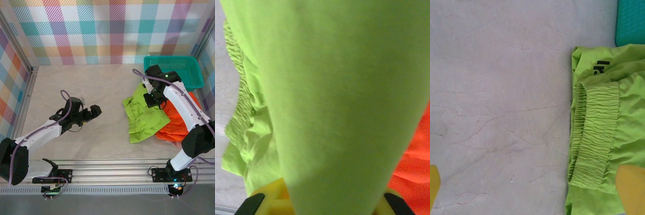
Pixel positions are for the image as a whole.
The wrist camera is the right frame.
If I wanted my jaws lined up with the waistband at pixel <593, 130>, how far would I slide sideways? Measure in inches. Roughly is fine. It's 4 inches to the right.
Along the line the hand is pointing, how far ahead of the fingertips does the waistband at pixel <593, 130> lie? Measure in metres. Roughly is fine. Roughly 0.17 metres.
